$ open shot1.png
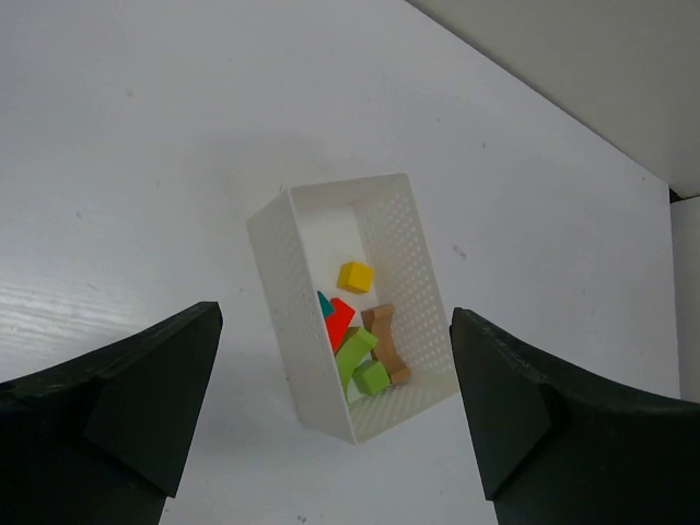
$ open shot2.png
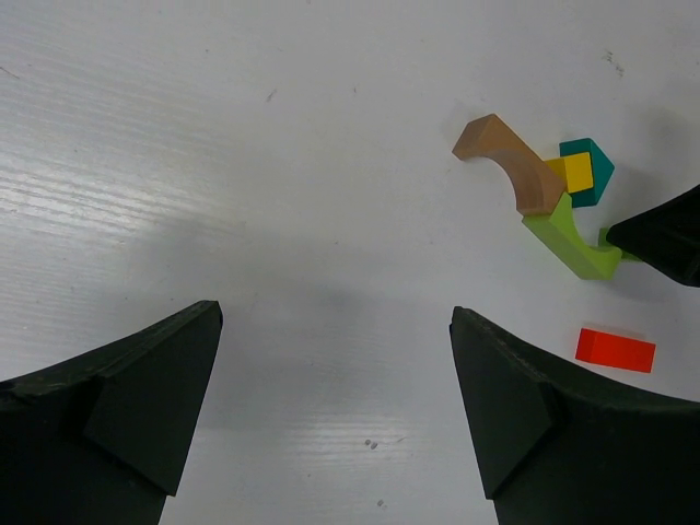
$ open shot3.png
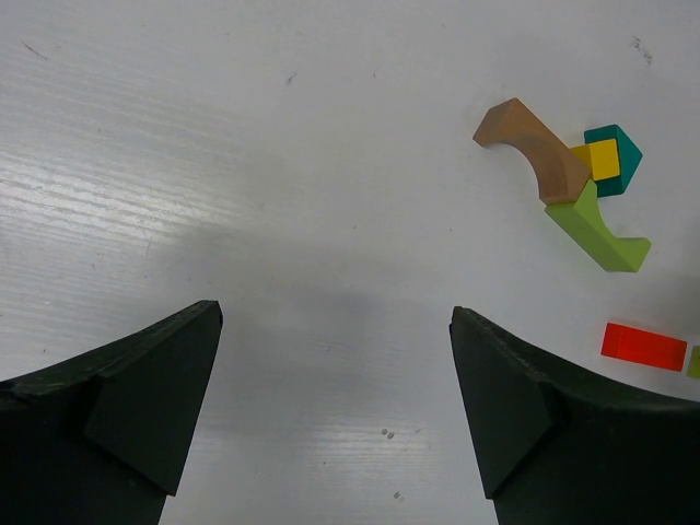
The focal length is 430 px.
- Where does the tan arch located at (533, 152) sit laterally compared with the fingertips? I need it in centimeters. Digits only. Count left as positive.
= -12.4
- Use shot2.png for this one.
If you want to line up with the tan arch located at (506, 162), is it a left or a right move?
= right
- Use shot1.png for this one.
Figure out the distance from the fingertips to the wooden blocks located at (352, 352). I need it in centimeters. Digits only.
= 27.0
